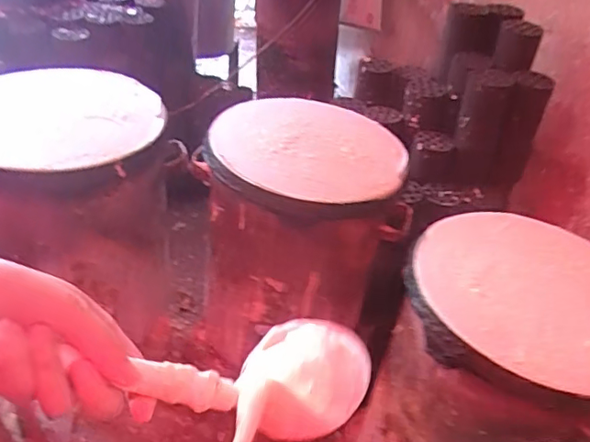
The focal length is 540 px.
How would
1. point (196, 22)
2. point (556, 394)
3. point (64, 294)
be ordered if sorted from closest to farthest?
point (64, 294)
point (556, 394)
point (196, 22)

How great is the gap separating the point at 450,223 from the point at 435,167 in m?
0.412

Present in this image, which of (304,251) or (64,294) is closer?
(64,294)

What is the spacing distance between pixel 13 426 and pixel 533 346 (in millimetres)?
1200

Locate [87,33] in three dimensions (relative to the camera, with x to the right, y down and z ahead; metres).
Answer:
(-0.572, -0.519, 1.526)

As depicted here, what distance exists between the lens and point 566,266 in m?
0.861

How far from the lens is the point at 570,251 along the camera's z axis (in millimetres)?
894

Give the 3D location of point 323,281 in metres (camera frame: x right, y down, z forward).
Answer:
(0.052, 0.111, 0.989)

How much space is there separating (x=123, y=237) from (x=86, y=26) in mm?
799

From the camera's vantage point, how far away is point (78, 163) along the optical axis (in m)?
0.911

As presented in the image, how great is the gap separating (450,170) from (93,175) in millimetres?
816

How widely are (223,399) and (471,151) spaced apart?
1.085 metres

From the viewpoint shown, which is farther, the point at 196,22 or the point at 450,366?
the point at 196,22

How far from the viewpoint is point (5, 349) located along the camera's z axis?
0.302m

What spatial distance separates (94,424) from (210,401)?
116.3 cm

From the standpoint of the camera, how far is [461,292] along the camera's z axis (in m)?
0.776

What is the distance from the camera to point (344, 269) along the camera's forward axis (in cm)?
97.0

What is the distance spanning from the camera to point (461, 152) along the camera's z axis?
1.320 meters

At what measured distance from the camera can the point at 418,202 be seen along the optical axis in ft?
4.358

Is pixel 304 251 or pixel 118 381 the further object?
pixel 304 251

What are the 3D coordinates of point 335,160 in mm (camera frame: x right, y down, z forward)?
(75, -112, 999)

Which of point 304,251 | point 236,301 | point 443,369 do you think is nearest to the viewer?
point 443,369

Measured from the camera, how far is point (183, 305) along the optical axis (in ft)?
5.554
